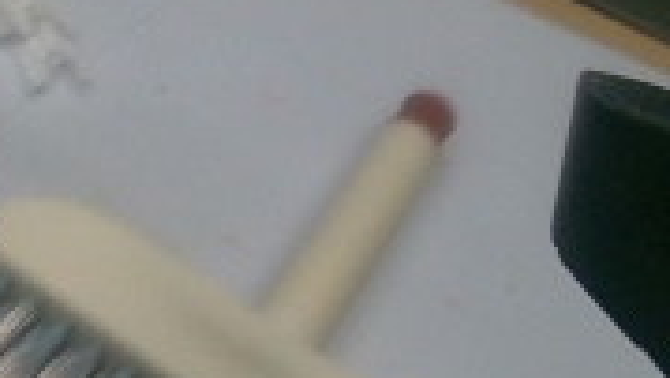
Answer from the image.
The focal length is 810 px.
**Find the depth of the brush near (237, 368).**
0.191 m.

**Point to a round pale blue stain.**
Not in view.

